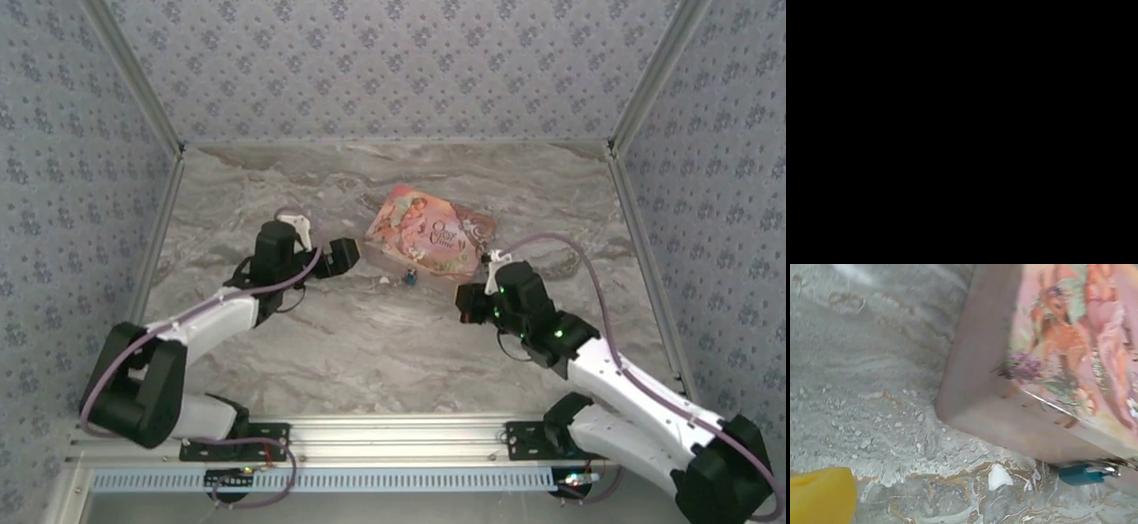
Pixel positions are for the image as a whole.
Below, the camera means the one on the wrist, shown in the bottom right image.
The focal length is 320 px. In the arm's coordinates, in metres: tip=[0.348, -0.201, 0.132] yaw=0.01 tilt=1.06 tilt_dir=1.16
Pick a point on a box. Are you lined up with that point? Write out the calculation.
Box: pixel (1093, 350)
Going straight down, the gripper lands at: (879, 505)
Error right in the image ≈ 0.094 m
Error up in the image ≈ 0.091 m
Image right, in the arm's axes = (cos(yaw), sin(yaw)) = (cos(0.01), sin(0.01)) = (1.000, 0.010)
Image up, in the arm's axes = (-sin(yaw), cos(yaw)) = (-0.010, 1.000)
Move = error right * image right + error up * image up = 0.094 * (1.000, 0.010) + 0.091 * (-0.010, 1.000) = (0.093, 0.092) m
Target = tip + move = (0.348, -0.201) + (0.093, 0.092) = (0.441, -0.109) m
Length of the move = sqrt(0.093^2 + 0.092^2) = 0.131 m
Lined up (within 0.02 m)? 0.131 >= 0.02, so no
